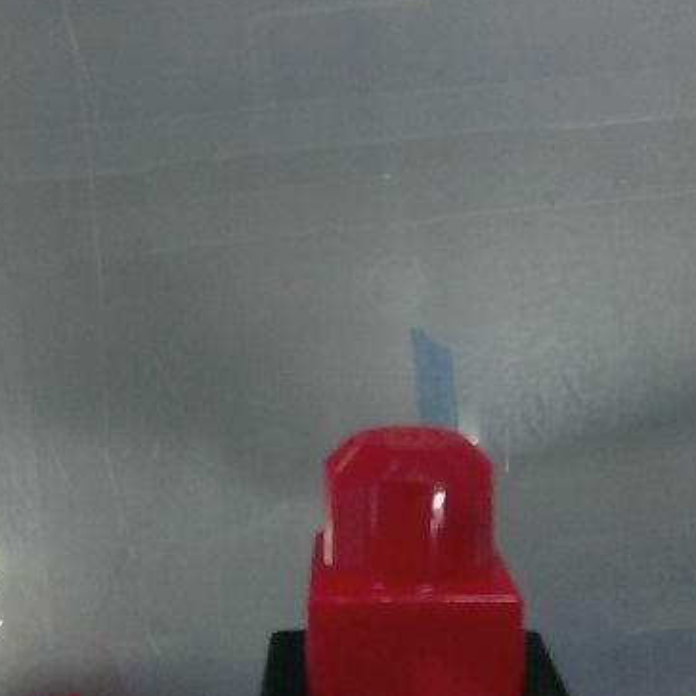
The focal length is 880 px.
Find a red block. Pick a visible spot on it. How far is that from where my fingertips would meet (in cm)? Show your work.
Where the fingertips would meet: pixel (413, 676), depth ≈ 16.0 cm
Red block: pixel (413, 614), depth ≈ 12.9 cm
Forward = object depth − fingertip depth = 12.9 − 16.0 = -3.1 cm
Right of the fingertips ≈ -0.2 cm
Down from the fingertips ≈ -2.0 cm
Distance = √(forward² + right² + down²) = √((-3.1)² + (-0.2)² + (-2.0)²) = 3.7 cm
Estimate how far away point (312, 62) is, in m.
0.210
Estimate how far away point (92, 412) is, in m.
0.219
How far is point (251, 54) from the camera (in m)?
0.209
